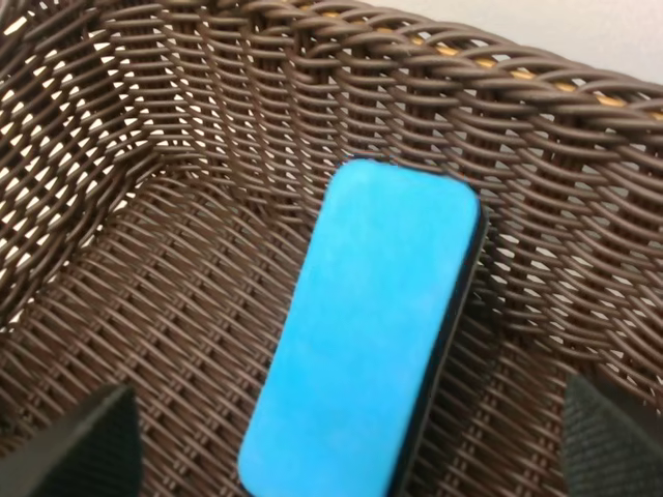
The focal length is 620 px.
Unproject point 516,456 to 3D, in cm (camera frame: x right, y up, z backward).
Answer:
(8.2, -9.0, -27.8)

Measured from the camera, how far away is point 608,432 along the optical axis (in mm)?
97

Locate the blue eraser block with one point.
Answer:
(363, 321)

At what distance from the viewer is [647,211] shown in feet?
0.673

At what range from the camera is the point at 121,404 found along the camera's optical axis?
107 millimetres

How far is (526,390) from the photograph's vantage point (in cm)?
28.9

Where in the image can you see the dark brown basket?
[259, 83]

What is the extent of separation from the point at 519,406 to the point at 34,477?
24.2 centimetres

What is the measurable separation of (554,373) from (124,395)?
0.234m

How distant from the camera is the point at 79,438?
0.094 meters

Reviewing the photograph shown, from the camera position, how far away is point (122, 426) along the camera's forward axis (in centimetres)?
10.3

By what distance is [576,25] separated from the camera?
1.118 feet

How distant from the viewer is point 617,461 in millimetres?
86

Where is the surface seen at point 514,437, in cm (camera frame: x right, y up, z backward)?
(8.2, -8.3, -28.2)
